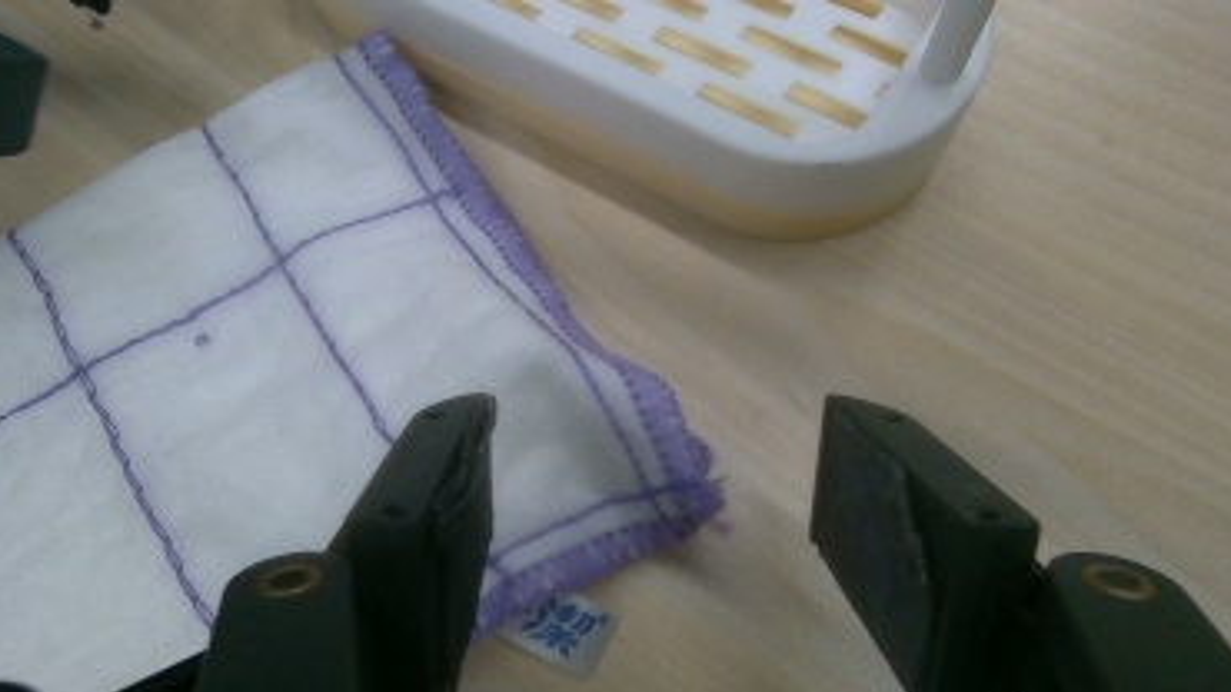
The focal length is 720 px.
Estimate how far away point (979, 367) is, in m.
0.14
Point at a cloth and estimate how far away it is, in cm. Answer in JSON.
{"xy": [164, 364], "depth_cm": 15.1}
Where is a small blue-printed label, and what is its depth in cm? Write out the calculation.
Pixel: (560, 630)
Edge pixels: (531, 612), (603, 648)
Span in the image = √((603 − 531)² + (648 − 612)²) = 80 px
Real span ≈ 1.4 cm
Distance = focal length × real span / span in the image = 720 × 1.4 / 80 = 12.6 cm
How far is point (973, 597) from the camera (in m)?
0.07
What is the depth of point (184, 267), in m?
0.16
